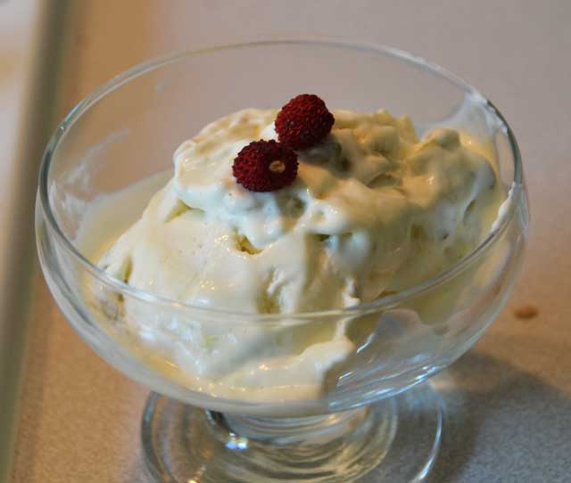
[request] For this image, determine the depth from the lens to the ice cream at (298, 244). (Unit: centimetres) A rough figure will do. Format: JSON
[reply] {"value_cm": 26}
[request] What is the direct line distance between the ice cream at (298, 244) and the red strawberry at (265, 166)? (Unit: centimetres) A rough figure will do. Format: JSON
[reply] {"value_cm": 2}
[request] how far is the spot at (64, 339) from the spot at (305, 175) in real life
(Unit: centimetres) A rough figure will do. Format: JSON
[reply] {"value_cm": 10}
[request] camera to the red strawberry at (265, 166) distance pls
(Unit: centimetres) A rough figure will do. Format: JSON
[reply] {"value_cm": 26}
